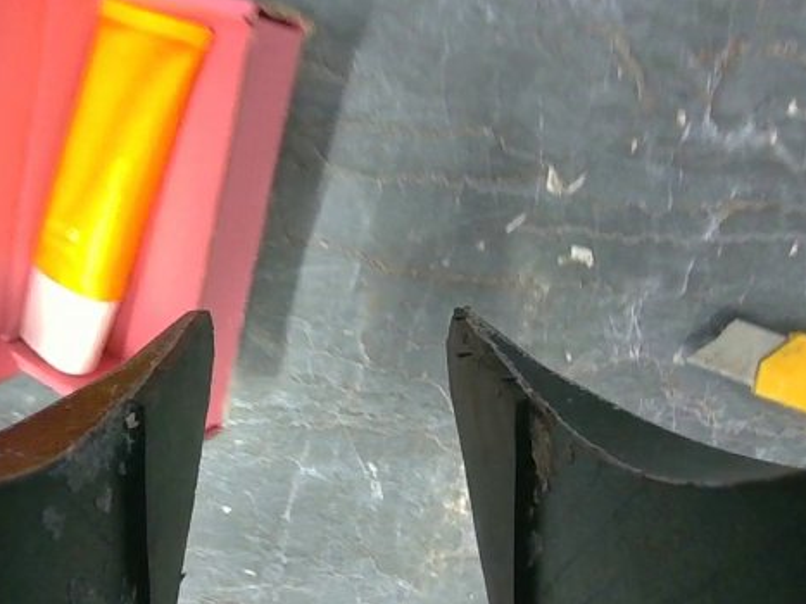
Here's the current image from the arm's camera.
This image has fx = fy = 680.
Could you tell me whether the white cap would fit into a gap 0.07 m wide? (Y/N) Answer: Y
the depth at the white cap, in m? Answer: 0.215 m
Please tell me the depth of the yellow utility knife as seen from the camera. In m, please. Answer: 0.202 m
